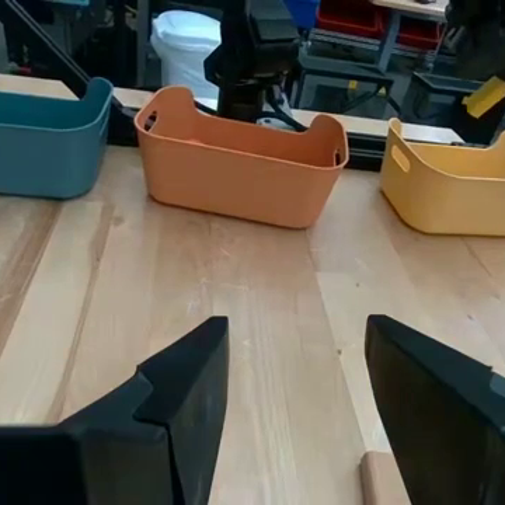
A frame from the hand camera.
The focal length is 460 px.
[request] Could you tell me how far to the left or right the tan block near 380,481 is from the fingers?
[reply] Looks like 0.060 m to the right.
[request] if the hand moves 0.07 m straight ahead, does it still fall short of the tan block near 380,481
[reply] Yes.
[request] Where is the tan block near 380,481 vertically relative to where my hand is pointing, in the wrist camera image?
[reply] Roughly 0.156 m down.
